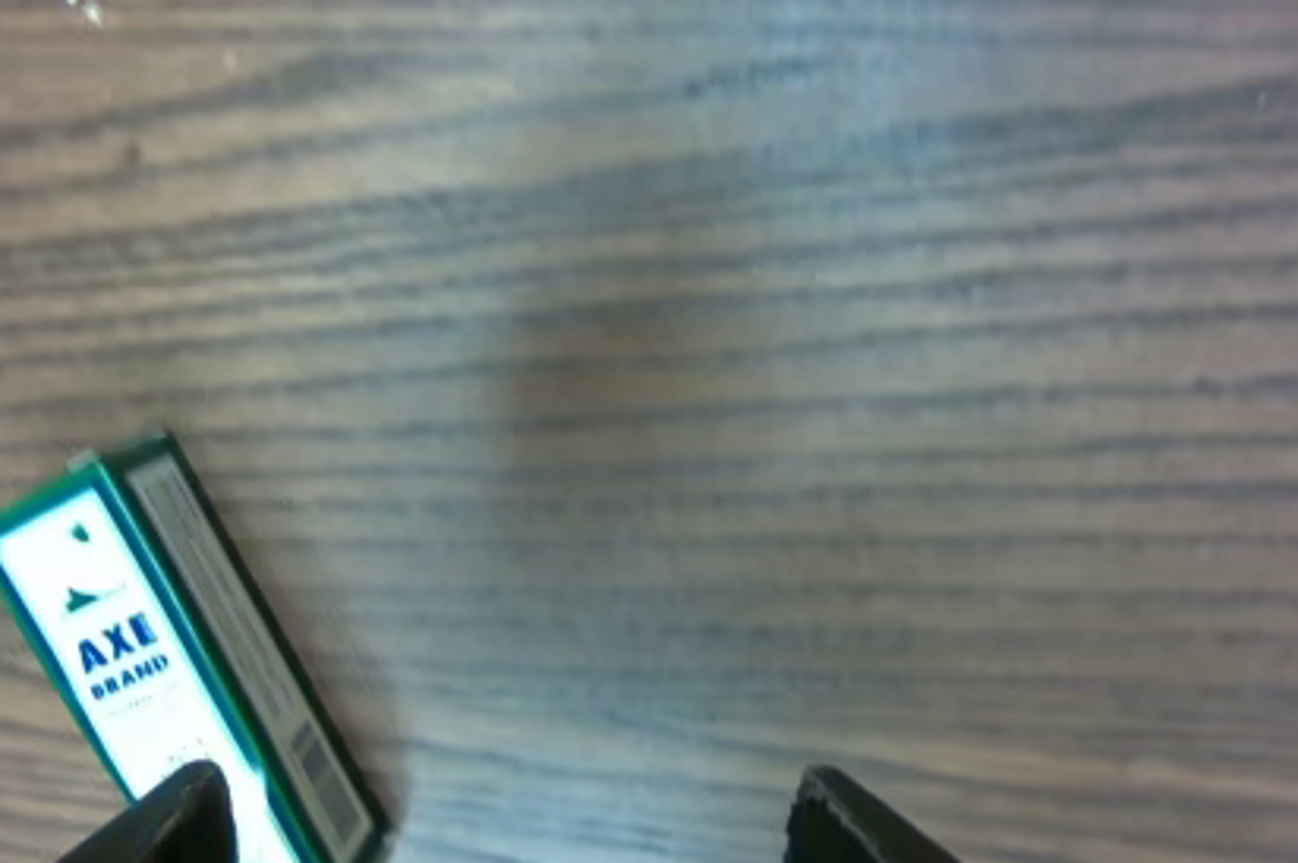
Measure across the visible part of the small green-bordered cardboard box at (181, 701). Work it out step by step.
Physical span ~ 3.7 cm
Endpoints: (98, 750), (283, 642)
Span in pixels = sqrt((283 - 98)**2 + (750 - 642)**2) = 214 px
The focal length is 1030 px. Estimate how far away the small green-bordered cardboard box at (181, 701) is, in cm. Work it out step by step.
Depth = focal length * physical span / span in pixels = 1030 * 3.7 / 214 = 17.8 cm
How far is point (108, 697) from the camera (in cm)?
17.8
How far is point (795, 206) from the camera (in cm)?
17.2
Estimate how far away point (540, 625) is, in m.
0.19
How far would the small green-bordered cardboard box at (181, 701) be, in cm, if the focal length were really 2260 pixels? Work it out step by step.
Depth = focal length * physical span / span in pixels = 2260 * 3.7 / 214 = 39.1 cm
